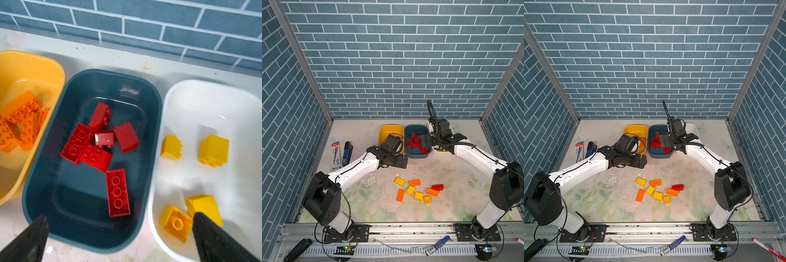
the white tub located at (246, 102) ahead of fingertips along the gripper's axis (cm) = 18.2
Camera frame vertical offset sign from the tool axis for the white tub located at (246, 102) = up
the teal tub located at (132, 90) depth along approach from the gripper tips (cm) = 22.0
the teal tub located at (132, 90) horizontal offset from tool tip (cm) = right 3.0
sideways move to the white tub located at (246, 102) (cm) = right 21.7
